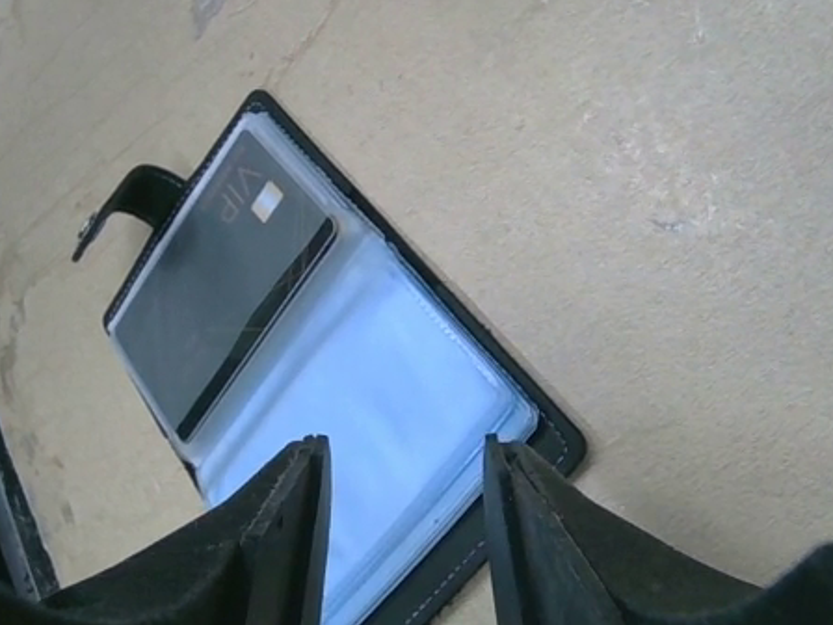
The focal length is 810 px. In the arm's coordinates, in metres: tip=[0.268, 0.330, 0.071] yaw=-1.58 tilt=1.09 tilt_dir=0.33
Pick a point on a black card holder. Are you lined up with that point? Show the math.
Black card holder: at (149, 198)
Going straight down, the gripper lands at: (525, 421)
Offset right in the image ≈ -0.139 m
Offset up in the image ≈ 0.077 m
Image right, in the arm's axes = (cos(yaw), sin(yaw)) = (cos(-1.58), sin(-1.58)) = (-0.009, -1.000)
Image up, in the arm's axes = (-sin(yaw), cos(yaw)) = (1.000, -0.009)
Move = offset right · image right + offset up · image up = -0.139 · (-0.009, -1.000) + 0.077 · (1.000, -0.009) = (0.078, 0.138) m
Target = tip + move = (0.268, 0.330) + (0.078, 0.138) = (0.346, 0.468) m
Length of the move = √(0.078² + 0.138²) = 0.159 m
Lined up (within 0.02 m)? 0.159 ≥ 0.02, so no
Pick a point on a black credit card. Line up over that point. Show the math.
Black credit card: at (248, 244)
Going straight down, the gripper lands at: (525, 421)
Offset right in the image ≈ -0.092 m
Offset up in the image ≈ 0.054 m
Image right, in the arm's axes = (cos(yaw), sin(yaw)) = (cos(-1.58), sin(-1.58)) = (-0.009, -1.000)
Image up, in the arm's axes = (-sin(yaw), cos(yaw)) = (1.000, -0.009)
Move = offset right · image right + offset up · image up = -0.092 · (-0.009, -1.000) + 0.054 · (1.000, -0.009) = (0.055, 0.092) m
Target = tip + move = (0.268, 0.330) + (0.055, 0.092) = (0.323, 0.422) m
Length of the move = √(0.055² + 0.092²) = 0.107 m
Lined up to begin with (within 0.02 m)? 0.107 ≥ 0.02, so no
